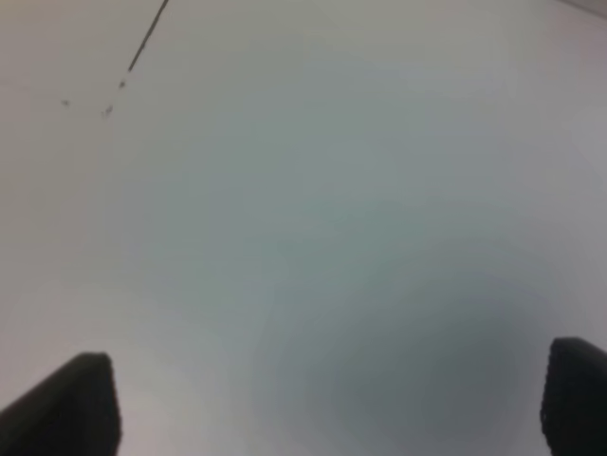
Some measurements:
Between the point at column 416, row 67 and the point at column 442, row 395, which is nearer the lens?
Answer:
point at column 442, row 395
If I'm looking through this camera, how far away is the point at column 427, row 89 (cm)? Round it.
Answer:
42
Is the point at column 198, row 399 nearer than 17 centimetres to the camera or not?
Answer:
no
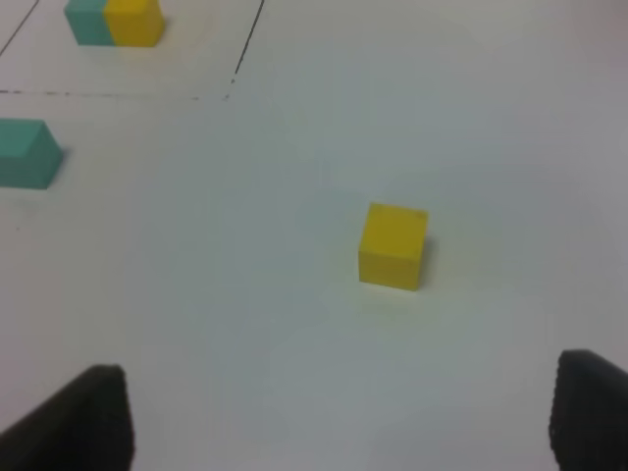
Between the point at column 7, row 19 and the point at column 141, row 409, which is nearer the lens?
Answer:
point at column 141, row 409
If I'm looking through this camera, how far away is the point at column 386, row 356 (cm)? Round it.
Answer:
38
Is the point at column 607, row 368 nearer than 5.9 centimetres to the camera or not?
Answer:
no
